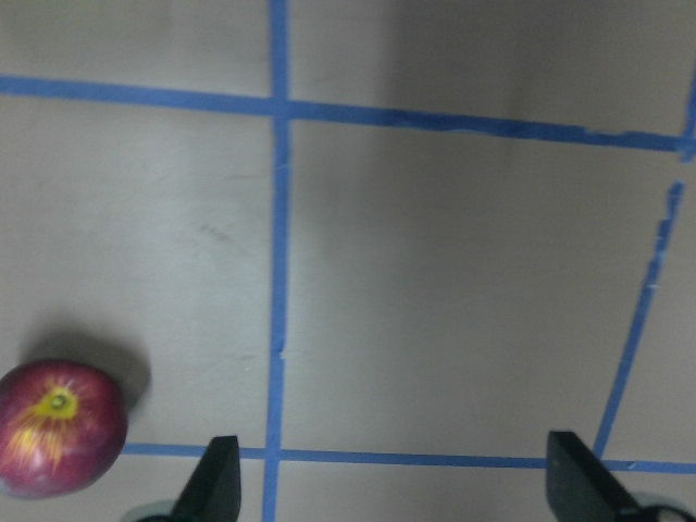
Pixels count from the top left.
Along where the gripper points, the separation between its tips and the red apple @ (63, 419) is 11 cm.
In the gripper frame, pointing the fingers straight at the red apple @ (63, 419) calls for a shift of 17 cm to the left and 4 cm down.
